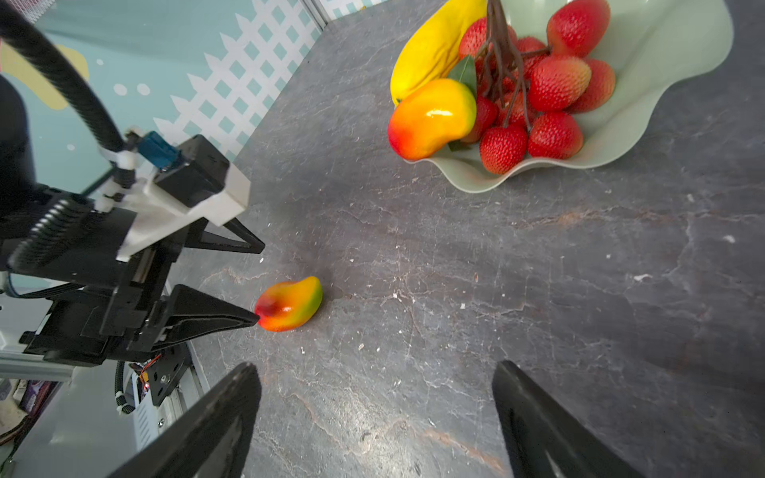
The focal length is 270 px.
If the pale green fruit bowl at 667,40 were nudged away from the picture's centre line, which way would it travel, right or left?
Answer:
Right.
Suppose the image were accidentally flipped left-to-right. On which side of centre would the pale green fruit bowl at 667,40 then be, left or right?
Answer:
Left.
